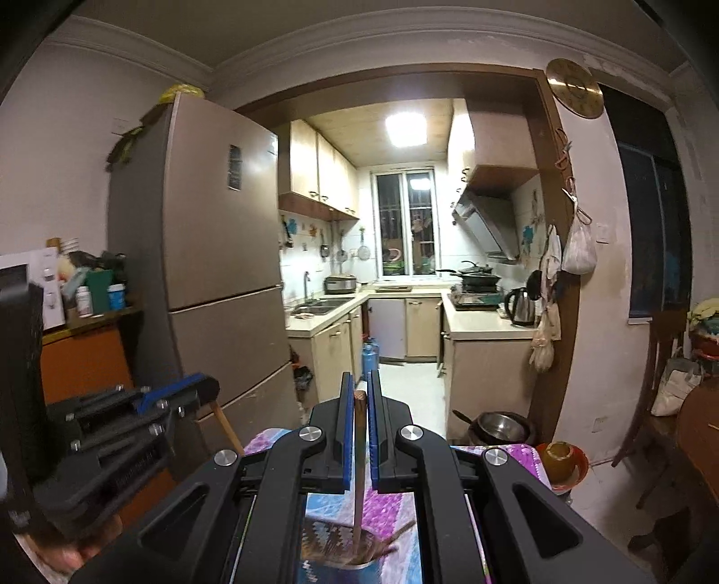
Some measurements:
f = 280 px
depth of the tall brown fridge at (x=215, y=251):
80.7 centimeters
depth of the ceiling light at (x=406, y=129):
212.0 centimeters
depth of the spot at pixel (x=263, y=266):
105.5 centimeters
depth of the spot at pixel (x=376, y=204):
330.4 centimeters
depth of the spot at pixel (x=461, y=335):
140.1 centimeters
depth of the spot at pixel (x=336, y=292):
312.4 centimeters
